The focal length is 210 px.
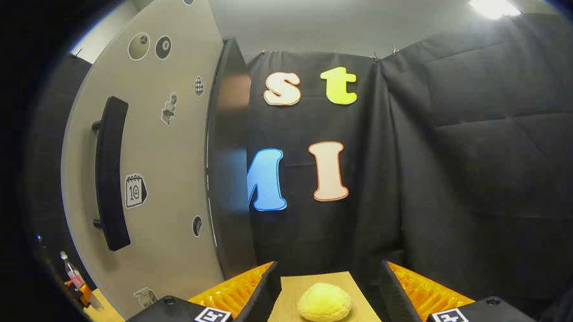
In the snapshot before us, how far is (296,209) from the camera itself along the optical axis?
0.908m

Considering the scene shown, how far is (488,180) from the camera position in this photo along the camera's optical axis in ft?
1.343

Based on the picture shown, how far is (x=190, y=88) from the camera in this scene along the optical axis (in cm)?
32.5

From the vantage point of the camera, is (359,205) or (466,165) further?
(359,205)

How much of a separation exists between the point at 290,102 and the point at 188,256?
34.93 inches

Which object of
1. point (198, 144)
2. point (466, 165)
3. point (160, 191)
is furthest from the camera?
point (466, 165)

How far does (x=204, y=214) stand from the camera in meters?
0.377

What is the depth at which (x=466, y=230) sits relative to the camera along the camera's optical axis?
458mm

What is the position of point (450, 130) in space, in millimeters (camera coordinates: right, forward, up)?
(579, 565, 146)

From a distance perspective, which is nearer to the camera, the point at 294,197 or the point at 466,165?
the point at 466,165

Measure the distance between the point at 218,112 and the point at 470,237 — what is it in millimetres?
872

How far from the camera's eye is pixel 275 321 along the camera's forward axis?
45.1 centimetres

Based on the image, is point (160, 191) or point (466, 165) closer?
point (160, 191)

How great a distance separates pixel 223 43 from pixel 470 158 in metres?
0.855

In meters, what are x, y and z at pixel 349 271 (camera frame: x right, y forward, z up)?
(0.301, 0.878, -0.644)

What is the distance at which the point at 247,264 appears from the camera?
1.882 ft

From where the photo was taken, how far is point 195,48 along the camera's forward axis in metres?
0.312

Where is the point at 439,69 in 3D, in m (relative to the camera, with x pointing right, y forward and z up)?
(0.590, 0.597, 0.464)

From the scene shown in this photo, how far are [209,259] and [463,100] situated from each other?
924 millimetres

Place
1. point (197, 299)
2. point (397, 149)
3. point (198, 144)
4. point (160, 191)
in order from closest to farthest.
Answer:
point (197, 299) → point (160, 191) → point (198, 144) → point (397, 149)

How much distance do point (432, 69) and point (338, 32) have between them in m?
0.806

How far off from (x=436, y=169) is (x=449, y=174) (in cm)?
6.6

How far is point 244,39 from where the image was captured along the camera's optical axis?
1097mm
